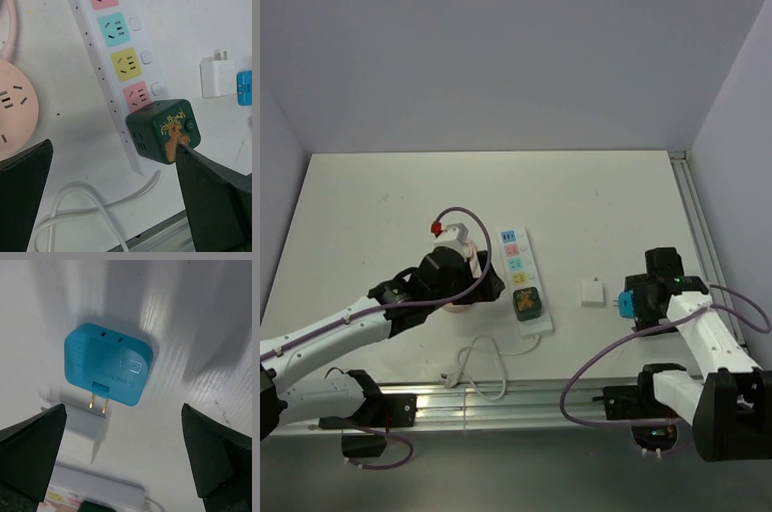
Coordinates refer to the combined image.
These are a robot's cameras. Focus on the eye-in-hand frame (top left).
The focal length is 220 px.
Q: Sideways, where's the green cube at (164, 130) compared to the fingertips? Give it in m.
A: Around 0.047 m to the right.
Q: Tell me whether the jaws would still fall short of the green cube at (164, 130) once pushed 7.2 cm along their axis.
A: No
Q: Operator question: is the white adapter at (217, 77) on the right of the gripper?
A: Yes
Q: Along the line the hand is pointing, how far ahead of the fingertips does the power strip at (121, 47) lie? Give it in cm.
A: 14.7 cm in the pointing direction.
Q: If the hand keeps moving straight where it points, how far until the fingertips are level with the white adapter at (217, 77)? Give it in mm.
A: 186 mm more.
